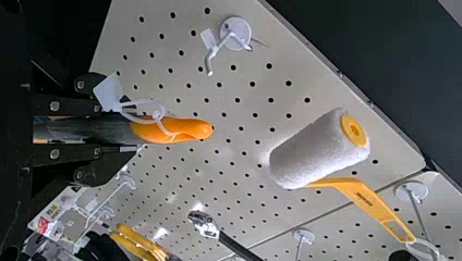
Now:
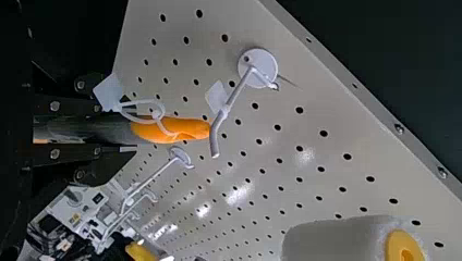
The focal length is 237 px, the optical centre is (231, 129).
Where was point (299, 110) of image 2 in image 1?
[268, 66]
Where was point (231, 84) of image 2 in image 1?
hidden
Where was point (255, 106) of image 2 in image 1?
[233, 67]
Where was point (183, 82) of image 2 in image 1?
[169, 54]
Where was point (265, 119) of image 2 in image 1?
[242, 78]
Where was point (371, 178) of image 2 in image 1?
hidden
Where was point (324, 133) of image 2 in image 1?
[288, 83]
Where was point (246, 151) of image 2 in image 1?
[227, 112]
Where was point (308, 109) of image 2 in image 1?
[275, 64]
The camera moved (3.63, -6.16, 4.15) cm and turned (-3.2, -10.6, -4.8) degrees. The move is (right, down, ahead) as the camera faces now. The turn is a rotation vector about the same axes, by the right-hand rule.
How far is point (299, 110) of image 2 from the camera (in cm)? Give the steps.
Same point in image 1: (268, 66)
Lens distortion: small
With the camera's turn undone = (268, 66) rotated by (3.2, 10.6, 4.8) degrees = (322, 53)
Shift in y = 53 - 110 = -57 px
Pixels from centre = 53 - 129 = -76 px
Depth = (focal length · move down - pixels from centre · move ahead) / shift = (237 · (-6.16) - (-76) · 4.15) / (-57) = (-1459.92 - (-315.4)) / (-57) = -1144.52 / (-57) = 20.1 cm
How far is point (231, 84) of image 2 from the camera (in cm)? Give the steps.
Same point in image 1: hidden, so can't triangulate
Depth ≈ 22.2 cm
